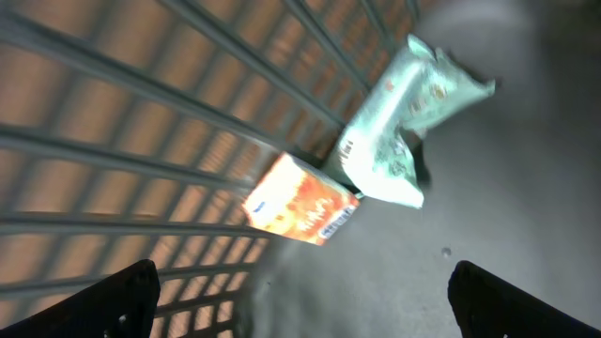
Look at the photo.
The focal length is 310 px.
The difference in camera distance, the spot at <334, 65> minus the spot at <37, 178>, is 8.2 centimetres.
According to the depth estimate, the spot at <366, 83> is 23.7 centimetres from the camera.
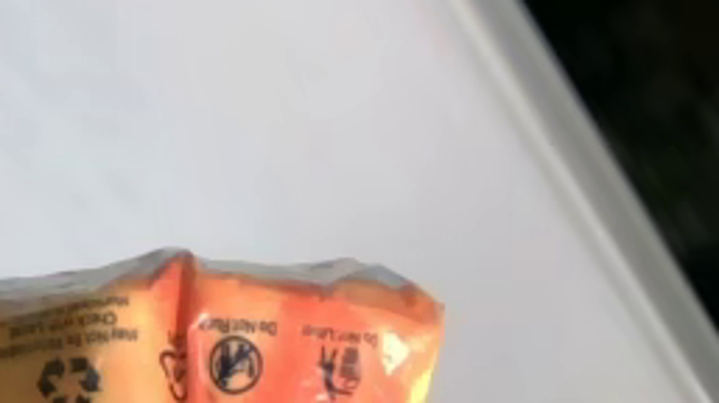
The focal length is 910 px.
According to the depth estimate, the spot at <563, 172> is 51.1 centimetres from the camera.
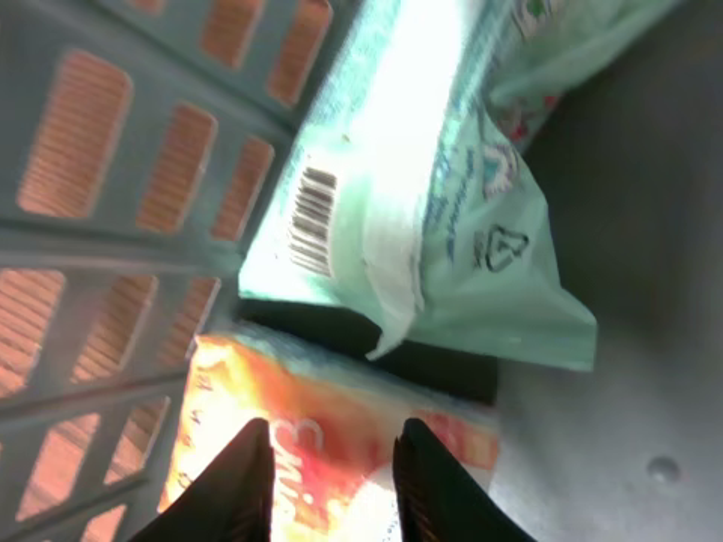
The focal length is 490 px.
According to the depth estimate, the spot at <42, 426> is 9.6 centimetres from the camera.
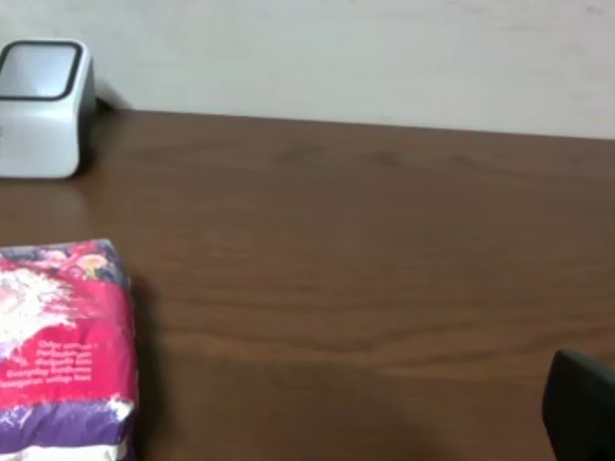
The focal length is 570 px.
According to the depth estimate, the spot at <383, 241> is 43.4 centimetres from the camera.
